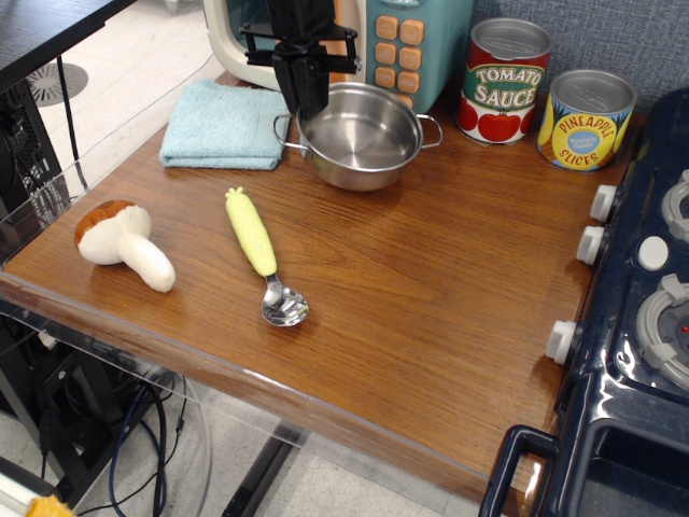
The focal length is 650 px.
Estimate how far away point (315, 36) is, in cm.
47.2
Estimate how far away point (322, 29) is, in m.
0.481
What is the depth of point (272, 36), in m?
0.489
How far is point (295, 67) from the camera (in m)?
0.503
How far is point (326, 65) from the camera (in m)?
0.486
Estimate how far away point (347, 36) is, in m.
0.461
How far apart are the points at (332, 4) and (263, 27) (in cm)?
5.7
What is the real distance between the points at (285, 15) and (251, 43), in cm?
5.4
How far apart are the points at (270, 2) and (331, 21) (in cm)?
4.9
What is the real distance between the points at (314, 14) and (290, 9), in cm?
2.2
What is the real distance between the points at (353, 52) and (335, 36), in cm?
1.8
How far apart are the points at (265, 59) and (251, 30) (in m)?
0.024
